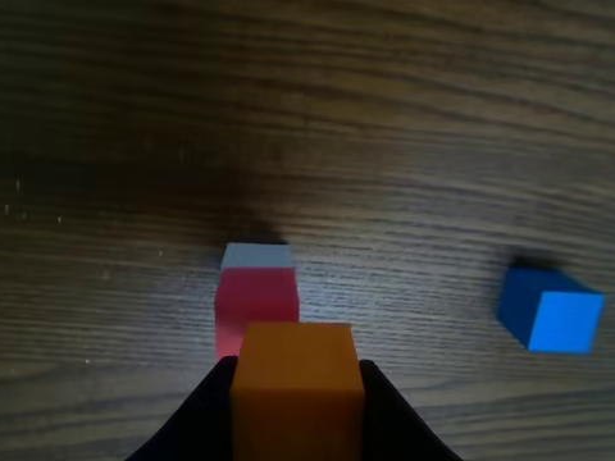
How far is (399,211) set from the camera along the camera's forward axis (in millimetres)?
175

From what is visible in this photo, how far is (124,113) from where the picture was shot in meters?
0.155

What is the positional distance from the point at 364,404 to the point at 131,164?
128 millimetres

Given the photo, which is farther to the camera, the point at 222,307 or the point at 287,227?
the point at 287,227

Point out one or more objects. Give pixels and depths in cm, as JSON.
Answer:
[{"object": "red cube", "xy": [256, 301], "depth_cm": 12.5}, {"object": "blue cube", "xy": [549, 309], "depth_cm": 16.4}, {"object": "orange cube", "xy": [297, 383], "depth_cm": 8.2}]

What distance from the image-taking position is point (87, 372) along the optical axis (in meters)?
0.181

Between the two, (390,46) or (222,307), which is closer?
(222,307)

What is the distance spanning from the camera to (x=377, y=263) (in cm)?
18.0

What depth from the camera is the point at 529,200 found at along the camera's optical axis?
0.180 meters

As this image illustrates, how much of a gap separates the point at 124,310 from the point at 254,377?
11.4 cm

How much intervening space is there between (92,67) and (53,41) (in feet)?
0.052

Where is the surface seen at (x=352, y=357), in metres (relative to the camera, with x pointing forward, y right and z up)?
(0.091, 0.010, -0.028)

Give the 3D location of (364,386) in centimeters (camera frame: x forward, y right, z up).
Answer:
(8.3, 1.1, -3.1)

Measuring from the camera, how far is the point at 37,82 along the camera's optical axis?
0.491 feet

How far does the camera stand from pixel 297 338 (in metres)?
0.097

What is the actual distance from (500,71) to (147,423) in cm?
21.6

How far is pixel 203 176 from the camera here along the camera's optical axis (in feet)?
0.538

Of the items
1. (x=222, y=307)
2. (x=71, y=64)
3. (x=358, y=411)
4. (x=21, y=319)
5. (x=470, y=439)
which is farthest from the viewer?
(x=470, y=439)
